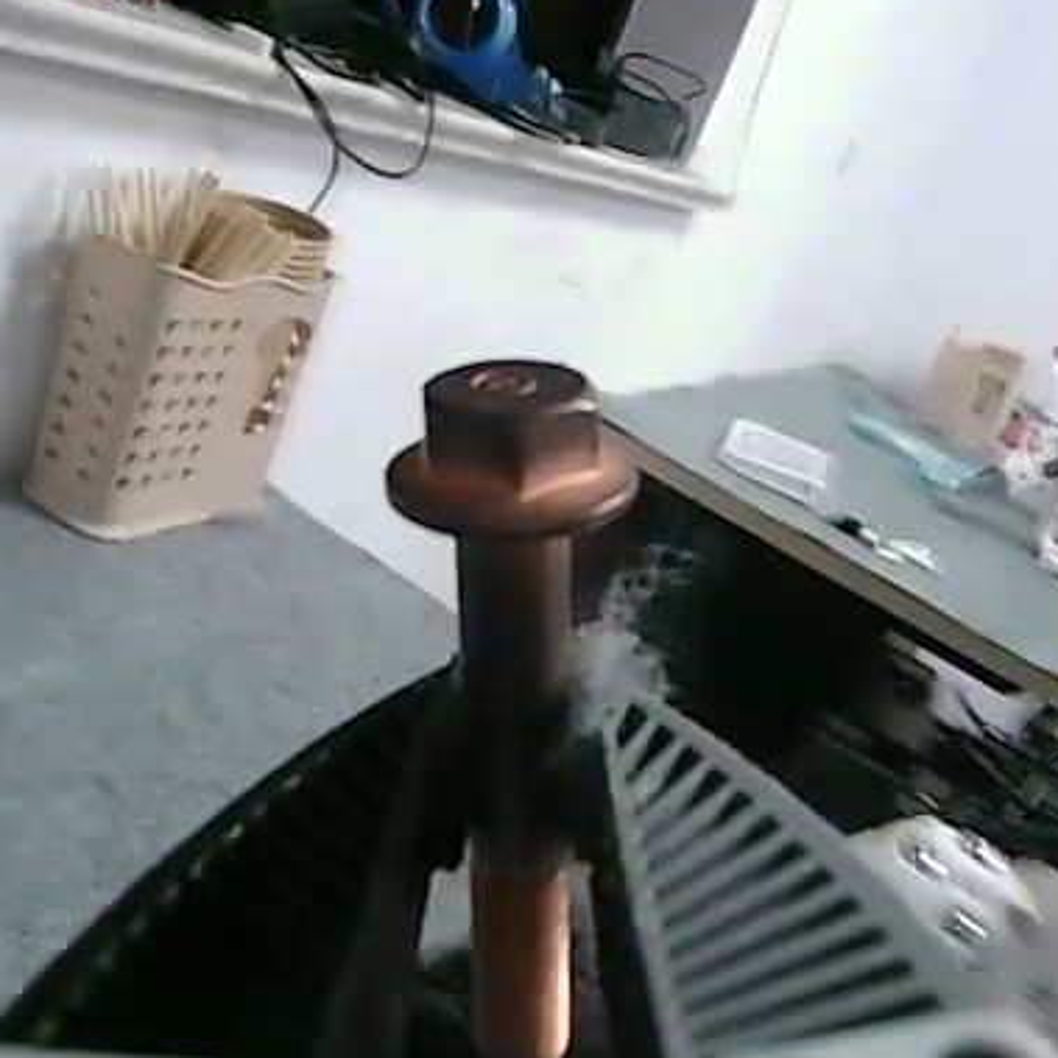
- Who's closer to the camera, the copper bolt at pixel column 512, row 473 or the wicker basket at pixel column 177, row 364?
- the copper bolt
